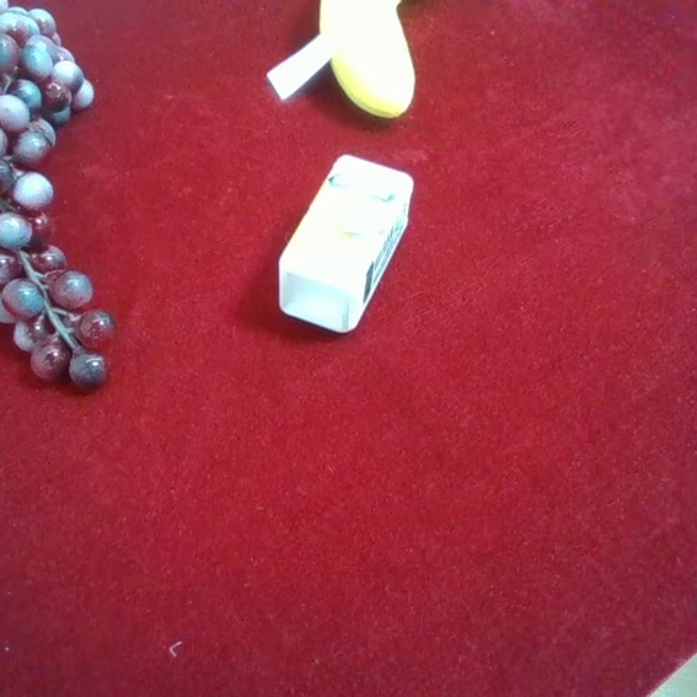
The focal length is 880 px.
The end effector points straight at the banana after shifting 1.4in right and 0.9in up.
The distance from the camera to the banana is 20.2in.
